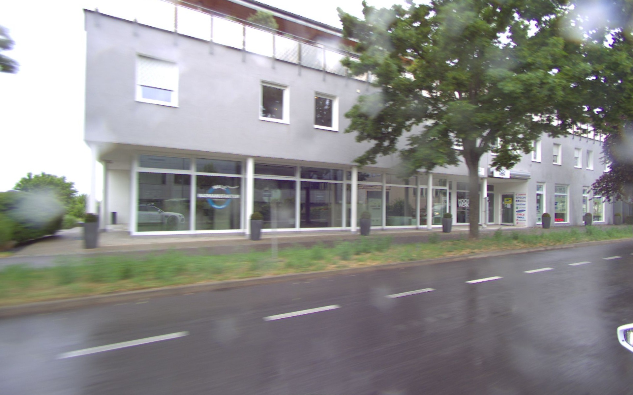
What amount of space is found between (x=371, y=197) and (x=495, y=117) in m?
10.5

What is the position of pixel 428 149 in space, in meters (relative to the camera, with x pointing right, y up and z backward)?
(2.96, 1.30, -8.76)

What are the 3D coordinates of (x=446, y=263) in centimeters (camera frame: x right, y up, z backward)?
(309, -150, -790)

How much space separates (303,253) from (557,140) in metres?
26.3

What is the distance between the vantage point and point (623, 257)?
8.83 meters

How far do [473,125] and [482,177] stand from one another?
13.6 meters

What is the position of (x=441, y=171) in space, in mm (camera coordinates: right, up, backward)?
(7161, 1584, -18966)

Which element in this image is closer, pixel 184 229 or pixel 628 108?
pixel 628 108

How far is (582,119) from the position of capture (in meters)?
11.1

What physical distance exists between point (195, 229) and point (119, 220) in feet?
28.2

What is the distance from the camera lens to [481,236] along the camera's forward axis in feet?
37.3

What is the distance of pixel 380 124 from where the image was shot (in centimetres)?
1048

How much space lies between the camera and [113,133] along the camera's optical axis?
33.8 feet

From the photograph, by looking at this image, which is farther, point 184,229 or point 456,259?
point 184,229

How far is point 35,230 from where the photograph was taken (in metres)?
10.6

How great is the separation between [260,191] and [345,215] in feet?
17.5

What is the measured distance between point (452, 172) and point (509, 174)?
482cm

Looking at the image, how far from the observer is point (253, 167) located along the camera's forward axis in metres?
14.6

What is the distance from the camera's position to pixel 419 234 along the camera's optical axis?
48.0ft

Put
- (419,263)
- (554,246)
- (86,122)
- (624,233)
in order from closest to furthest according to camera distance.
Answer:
(419,263) → (86,122) → (554,246) → (624,233)

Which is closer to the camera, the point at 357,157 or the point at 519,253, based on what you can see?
the point at 519,253

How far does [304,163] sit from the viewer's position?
15.0 m

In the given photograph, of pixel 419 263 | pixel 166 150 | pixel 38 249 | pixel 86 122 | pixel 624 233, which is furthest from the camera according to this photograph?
pixel 624 233
